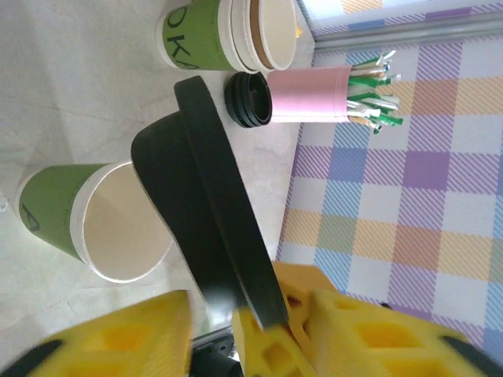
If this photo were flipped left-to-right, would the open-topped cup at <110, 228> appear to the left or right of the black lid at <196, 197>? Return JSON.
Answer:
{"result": "right"}
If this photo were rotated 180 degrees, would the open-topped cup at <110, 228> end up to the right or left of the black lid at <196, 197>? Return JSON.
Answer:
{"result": "right"}
